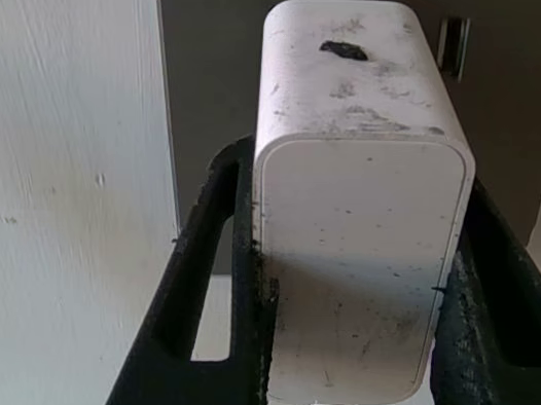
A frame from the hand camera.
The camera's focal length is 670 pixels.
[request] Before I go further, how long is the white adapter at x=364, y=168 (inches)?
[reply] 3.0 inches
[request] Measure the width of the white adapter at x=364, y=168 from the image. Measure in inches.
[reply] 1.2 inches
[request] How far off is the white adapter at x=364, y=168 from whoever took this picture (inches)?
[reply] 3.7 inches
